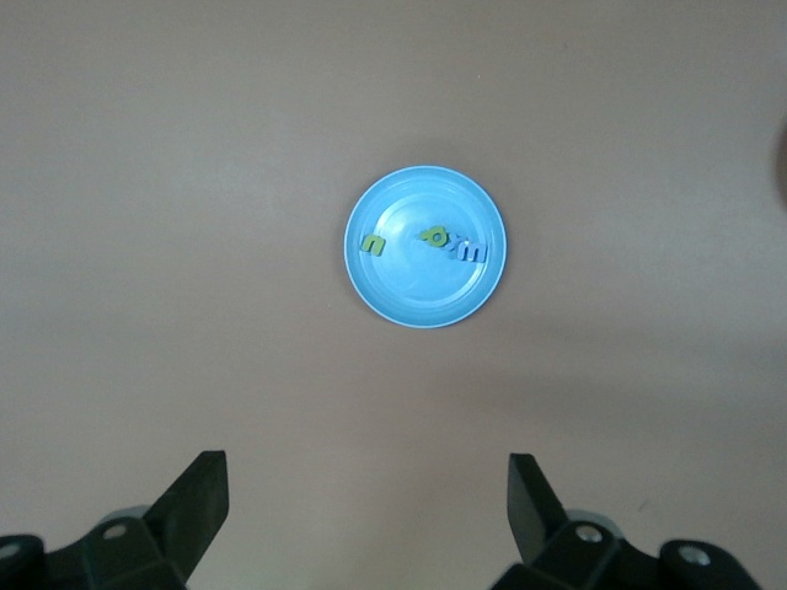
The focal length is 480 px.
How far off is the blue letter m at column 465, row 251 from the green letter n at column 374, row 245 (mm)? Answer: 115 mm
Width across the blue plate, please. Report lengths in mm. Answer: 200 mm
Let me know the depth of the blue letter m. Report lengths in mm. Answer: 603 mm
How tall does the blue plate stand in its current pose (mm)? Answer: 19 mm
